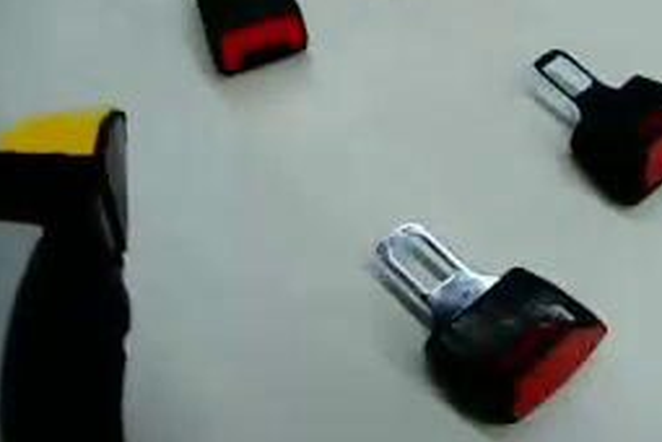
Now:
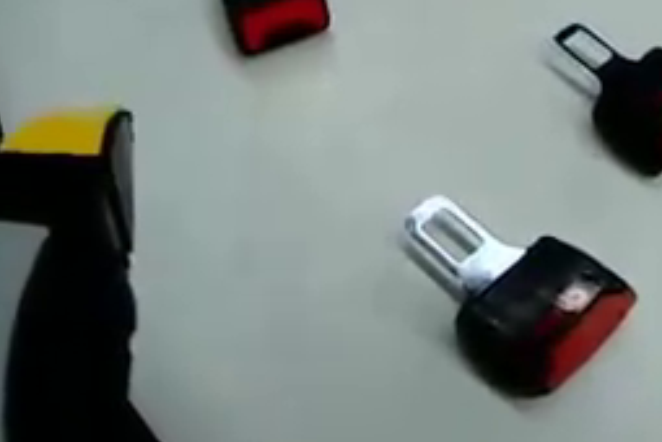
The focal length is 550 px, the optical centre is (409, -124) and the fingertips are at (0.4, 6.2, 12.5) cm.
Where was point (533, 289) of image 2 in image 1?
[501, 320]
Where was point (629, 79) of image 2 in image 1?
[609, 107]
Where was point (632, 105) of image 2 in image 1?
[611, 134]
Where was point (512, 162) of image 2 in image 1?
[489, 188]
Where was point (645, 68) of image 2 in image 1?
[625, 97]
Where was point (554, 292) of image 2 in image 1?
[522, 324]
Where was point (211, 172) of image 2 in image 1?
[190, 190]
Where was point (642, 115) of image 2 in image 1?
[621, 145]
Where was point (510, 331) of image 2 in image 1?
[478, 360]
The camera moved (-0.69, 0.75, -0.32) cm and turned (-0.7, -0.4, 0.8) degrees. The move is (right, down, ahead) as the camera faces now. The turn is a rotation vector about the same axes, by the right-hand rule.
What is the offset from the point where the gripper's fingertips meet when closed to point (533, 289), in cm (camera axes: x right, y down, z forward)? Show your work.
In image 1: (501, 320)
Lens distortion: too large to triangulate
Depth by eye ≈ 13.6 cm
Right of the camera ≈ 4.0 cm
Down from the camera ≈ 13.2 cm
From the fingertips = (right, down, depth) − fingertips = (4.0, 13.2, 13.6) − (0.4, 6.2, 12.5) = (3.6, 7.0, 1.1) cm
Between the fingers? no
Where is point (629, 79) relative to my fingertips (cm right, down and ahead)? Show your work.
In image 1: (609, 107)
Lens distortion: too large to triangulate
Depth by eye ≈ 21.7 cm
Right of the camera ≈ 9.7 cm
Down from the camera ≈ 8.9 cm
From the fingertips = (right, down, depth) − fingertips = (9.7, 8.9, 21.7) − (0.4, 6.2, 12.5) = (9.3, 2.7, 9.2) cm
Between the fingers? no
